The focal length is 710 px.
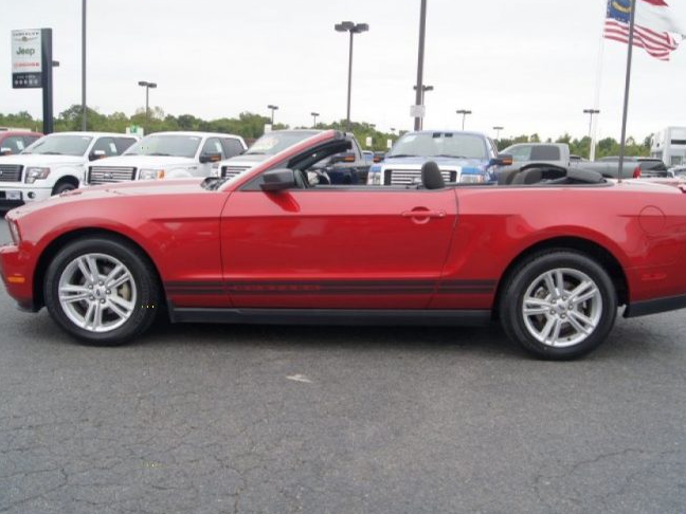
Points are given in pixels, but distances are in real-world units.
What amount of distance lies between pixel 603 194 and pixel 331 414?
2.37 metres

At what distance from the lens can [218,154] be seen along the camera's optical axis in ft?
45.4

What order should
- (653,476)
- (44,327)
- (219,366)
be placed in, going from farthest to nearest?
(44,327) > (219,366) > (653,476)

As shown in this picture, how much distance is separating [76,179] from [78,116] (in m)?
53.9

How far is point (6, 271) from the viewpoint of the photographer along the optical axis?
4.88 metres

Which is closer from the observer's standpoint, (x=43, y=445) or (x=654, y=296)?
(x=43, y=445)

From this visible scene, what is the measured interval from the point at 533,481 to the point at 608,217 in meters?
2.20

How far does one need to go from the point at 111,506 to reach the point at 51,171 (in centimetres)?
1180

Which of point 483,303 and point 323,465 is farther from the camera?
point 483,303

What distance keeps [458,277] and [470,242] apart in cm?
24

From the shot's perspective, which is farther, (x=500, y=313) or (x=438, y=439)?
(x=500, y=313)

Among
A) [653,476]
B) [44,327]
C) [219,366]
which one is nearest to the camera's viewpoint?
[653,476]

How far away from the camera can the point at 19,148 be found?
52.6 feet

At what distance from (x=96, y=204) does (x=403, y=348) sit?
90.8 inches

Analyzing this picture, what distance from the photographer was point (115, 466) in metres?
3.08

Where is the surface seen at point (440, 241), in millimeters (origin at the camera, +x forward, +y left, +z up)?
(4561, -634, 99)

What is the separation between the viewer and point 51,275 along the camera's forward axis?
478 centimetres

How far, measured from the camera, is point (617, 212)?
180 inches

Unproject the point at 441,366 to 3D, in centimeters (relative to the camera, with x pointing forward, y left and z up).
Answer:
(450, -63, -70)

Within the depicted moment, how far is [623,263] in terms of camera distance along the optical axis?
4559 mm

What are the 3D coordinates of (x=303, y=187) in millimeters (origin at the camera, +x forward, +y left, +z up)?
(4861, 273, 477)

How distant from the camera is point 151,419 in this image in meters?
3.61

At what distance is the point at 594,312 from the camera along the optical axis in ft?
15.0
